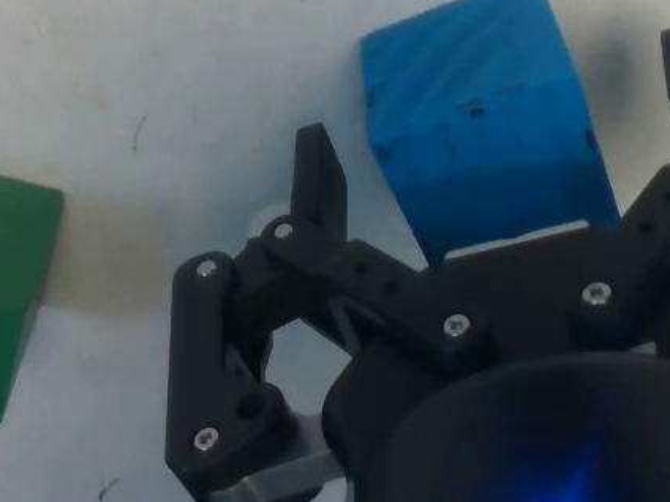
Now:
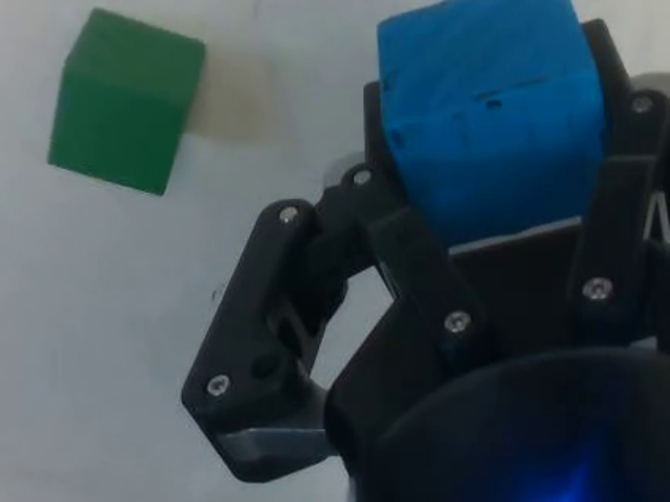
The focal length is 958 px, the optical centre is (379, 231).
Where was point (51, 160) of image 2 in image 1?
out of view
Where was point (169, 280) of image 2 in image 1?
[42, 479]
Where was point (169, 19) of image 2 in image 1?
[6, 161]
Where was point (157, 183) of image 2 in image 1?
out of view
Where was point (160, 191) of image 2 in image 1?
out of view
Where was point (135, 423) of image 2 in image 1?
out of view
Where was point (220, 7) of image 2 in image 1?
[81, 141]
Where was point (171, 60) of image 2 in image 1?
[7, 228]
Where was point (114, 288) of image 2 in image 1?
out of view
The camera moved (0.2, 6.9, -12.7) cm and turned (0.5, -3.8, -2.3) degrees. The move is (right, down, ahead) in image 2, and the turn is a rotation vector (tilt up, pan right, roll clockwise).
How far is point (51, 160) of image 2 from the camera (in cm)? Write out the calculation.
Same point in image 1: out of view, so can't triangulate
Depth: about 39.9 cm
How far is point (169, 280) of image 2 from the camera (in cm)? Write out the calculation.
Same point in image 1: (42, 479)
Lens distortion: small
Corrected for the turn = (42, 479) rotated by (-0.5, 3.8, 2.3) degrees = (102, 470)
Parallax in y = 470 - 280 = 190 px
Pixels from centre = 470 - 231 = 239 px
Depth = (focal length * move down - pixels from centre * move ahead) / parallax = (958 * 6.9 - 239 * (-12.7)) / 190 = (6610.2 - (-3035.3)) / 190 = 9645.5 / 190 = 50.8 cm
